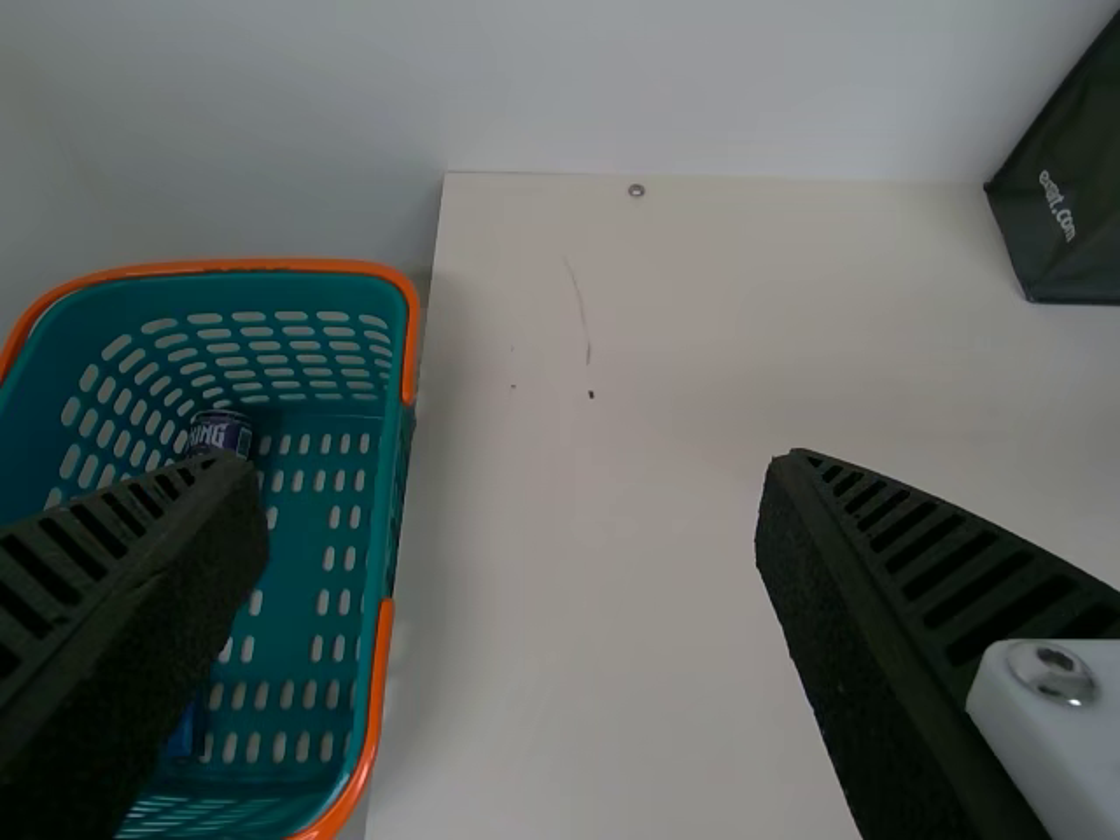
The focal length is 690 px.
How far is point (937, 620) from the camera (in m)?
0.077
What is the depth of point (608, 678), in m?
0.412
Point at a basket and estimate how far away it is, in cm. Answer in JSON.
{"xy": [301, 345], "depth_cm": 56.6}
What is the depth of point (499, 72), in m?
0.514
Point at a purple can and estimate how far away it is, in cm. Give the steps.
Position in the image: (216, 429)
Edge pixels: (190, 432), (251, 434)
Size in the image = sqrt((251 - 190)^2 + (434 - 432)^2) = 61 px
Physical size ≈ 4.9 cm
Distance from the camera = focal length * physical size / size in the image = 690 * 4.9 / 61 = 55.4 cm
